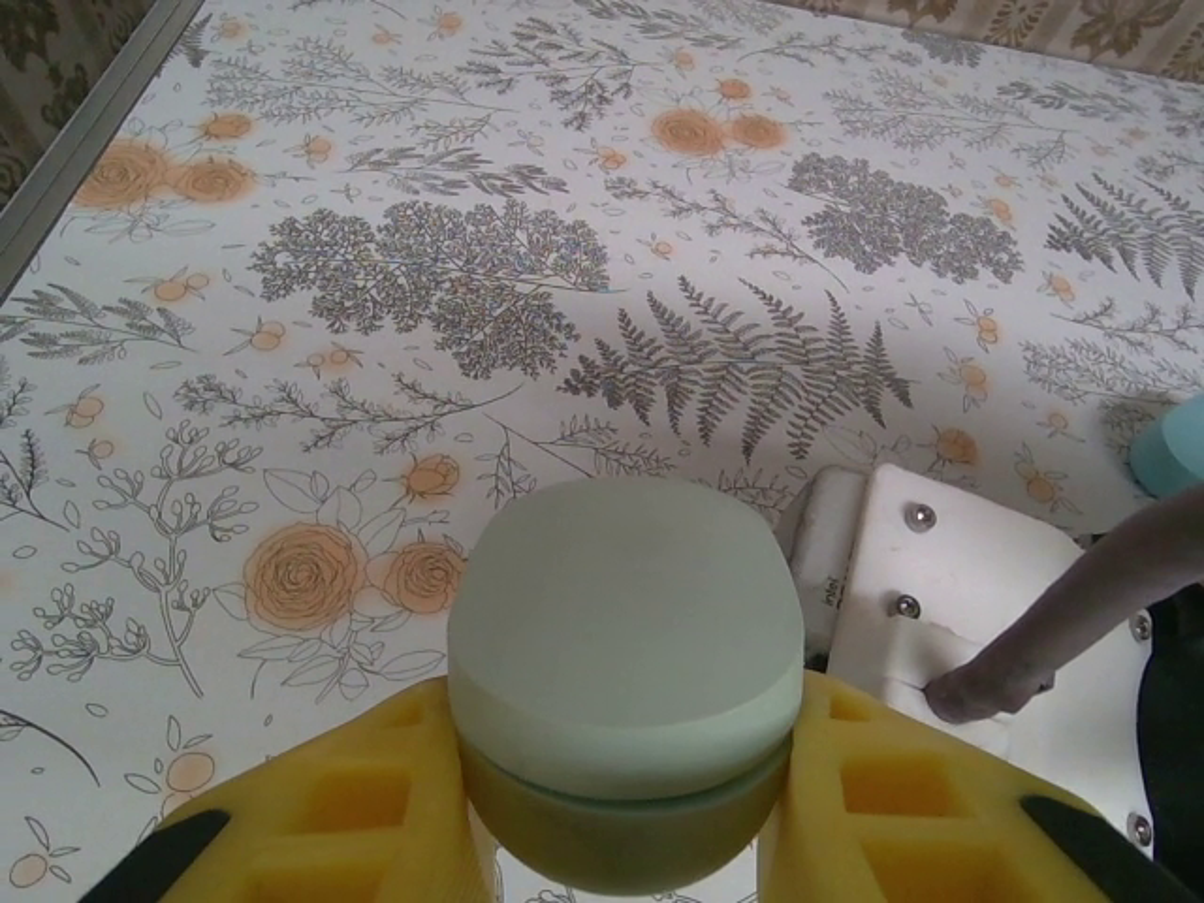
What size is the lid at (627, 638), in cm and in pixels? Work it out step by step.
True span ≈ 3.6 cm
Endpoints: (448, 638), (802, 638)
Span in pixels = 802 − 448 = 354 px
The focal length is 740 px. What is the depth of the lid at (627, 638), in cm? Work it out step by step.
Distance from the camera = focal length × true span ÷ span in pixels = 740 × 3.6 ÷ 354 = 7.5 cm
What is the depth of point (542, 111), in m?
0.40
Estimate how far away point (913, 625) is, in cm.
13.3
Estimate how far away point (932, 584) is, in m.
0.14
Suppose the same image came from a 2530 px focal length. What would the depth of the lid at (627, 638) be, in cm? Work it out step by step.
Distance from the camera = focal length × true span ÷ span in pixels = 2530 × 3.6 ÷ 354 = 25.7 cm
